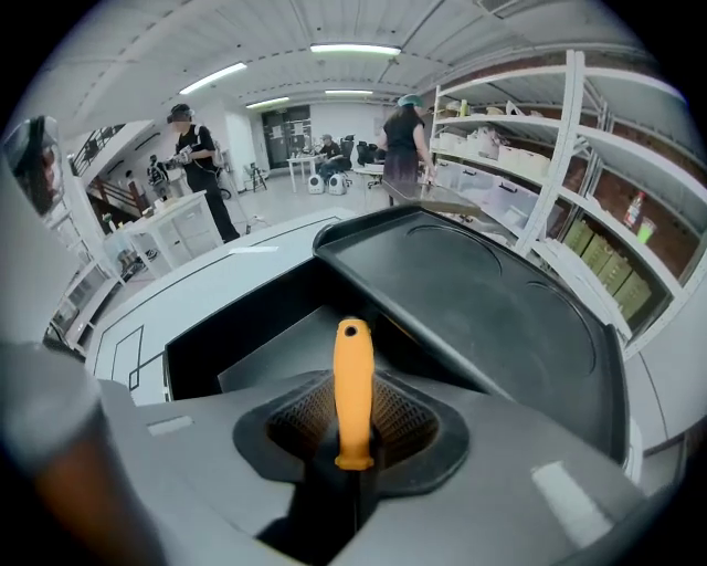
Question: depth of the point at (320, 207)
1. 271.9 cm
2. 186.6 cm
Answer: 1

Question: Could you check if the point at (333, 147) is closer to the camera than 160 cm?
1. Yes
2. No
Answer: 2

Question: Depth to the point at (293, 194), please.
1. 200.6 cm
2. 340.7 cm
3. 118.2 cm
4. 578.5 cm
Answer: 2

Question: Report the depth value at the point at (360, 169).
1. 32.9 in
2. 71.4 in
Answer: 2

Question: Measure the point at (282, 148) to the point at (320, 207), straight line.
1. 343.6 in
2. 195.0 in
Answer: 2

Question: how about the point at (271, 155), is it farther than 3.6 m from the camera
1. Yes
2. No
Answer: 1

